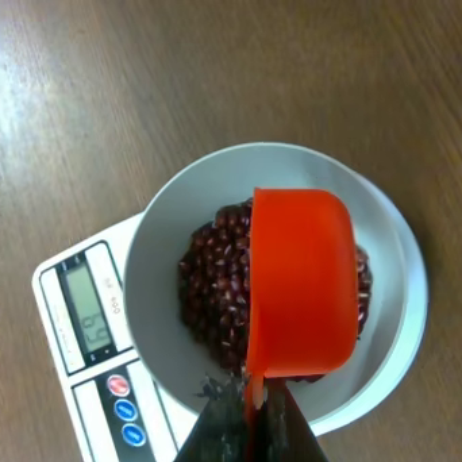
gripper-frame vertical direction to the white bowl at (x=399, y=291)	down
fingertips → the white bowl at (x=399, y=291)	4.0 in
